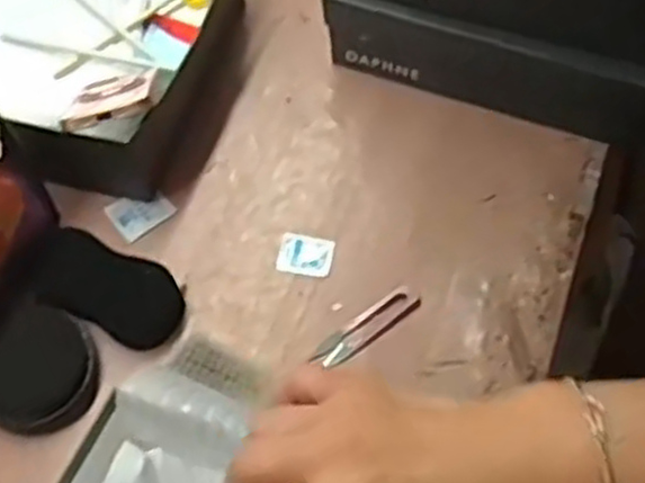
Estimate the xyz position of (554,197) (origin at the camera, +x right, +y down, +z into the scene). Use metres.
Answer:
(0.204, -0.039, 0.765)

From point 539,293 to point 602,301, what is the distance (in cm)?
19.5

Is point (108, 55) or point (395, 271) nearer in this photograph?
point (395, 271)

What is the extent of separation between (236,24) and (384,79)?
15.8 centimetres

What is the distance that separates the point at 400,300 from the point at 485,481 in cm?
38.0

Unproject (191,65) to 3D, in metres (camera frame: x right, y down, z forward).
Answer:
(-0.115, -0.156, 0.779)

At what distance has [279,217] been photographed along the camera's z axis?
77.9cm

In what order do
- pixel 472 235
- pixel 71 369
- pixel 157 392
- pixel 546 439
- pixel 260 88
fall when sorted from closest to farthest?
pixel 546 439
pixel 157 392
pixel 71 369
pixel 472 235
pixel 260 88

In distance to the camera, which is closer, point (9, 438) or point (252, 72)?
point (9, 438)

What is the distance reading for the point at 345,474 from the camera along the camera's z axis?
354 millimetres

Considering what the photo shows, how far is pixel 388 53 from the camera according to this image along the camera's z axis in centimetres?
79.7

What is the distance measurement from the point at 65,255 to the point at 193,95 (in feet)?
0.58

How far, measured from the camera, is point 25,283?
73.5 cm

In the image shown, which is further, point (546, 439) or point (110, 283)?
point (110, 283)

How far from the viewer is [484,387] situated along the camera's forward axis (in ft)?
2.27

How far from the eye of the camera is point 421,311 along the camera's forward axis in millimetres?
721

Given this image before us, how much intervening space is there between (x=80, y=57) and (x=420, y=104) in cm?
32.4

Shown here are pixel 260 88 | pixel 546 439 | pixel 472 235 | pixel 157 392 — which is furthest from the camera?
pixel 260 88

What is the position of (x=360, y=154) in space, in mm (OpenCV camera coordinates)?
(36, -80, 803)

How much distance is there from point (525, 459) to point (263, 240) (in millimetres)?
448

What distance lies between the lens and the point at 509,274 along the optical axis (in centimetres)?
73.1

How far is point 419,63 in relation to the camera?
810mm

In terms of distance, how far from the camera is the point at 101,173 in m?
0.73
